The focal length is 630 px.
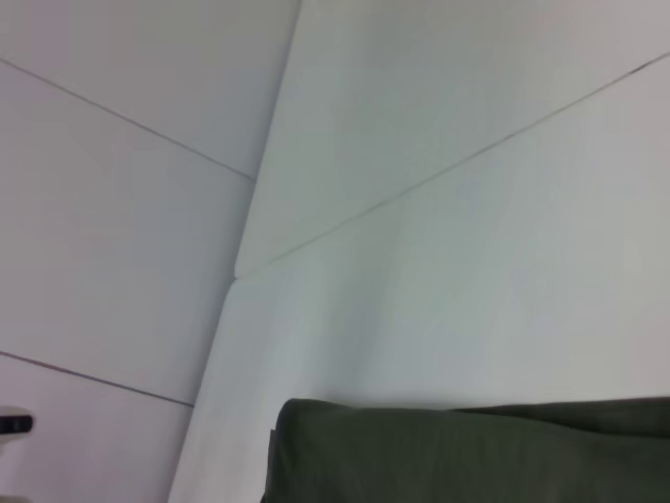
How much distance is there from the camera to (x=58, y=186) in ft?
3.032

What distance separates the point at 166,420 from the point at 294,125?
48.9cm

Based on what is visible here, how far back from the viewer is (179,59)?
1.071m

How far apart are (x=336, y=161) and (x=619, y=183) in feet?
1.485

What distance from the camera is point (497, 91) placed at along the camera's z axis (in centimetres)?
55.2

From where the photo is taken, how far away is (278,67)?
1179mm

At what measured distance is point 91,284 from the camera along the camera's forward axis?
920 mm

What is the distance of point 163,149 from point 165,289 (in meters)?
0.228

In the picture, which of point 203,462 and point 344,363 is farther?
point 203,462

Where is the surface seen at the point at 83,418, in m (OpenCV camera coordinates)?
(-0.355, 0.226, 0.879)

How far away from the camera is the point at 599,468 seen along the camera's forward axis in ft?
1.105

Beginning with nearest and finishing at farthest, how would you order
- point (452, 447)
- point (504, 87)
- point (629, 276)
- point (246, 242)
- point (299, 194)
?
point (629, 276) < point (452, 447) < point (504, 87) < point (299, 194) < point (246, 242)

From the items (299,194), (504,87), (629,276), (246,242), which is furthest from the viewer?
(246,242)

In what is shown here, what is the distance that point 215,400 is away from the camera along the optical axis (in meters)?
0.876

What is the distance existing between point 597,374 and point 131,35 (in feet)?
3.049

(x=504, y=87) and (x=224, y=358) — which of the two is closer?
(x=504, y=87)

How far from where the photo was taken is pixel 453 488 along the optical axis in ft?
1.379

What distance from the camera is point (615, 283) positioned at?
0.374 metres

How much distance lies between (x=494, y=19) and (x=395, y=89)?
0.520 feet

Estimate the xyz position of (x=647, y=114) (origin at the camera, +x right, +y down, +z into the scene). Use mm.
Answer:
(191, -87, 400)

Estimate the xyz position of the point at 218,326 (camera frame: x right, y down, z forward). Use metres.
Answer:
(-0.194, 0.114, 1.000)

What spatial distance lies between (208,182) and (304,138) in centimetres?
20.1

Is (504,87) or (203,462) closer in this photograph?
(504,87)
